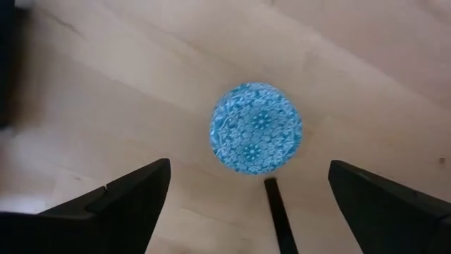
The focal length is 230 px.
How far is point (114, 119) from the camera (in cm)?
18.4
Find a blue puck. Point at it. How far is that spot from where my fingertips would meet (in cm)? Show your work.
Where the fingertips would meet: pixel (248, 169), depth ≈ 11.0 cm
Blue puck: pixel (256, 127), depth ≈ 14.8 cm
Forward = object depth − fingertip depth = 14.8 − 11.0 = 3.8 cm
Right of the fingertips ≈ 0.9 cm
Down from the fingertips ≈ -2.0 cm
Total distance = √(forward² + right² + down²) = √(3.8² + 0.9² + (-2.0)²) = 4.4 cm
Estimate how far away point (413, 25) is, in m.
0.162
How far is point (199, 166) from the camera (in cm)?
20.4
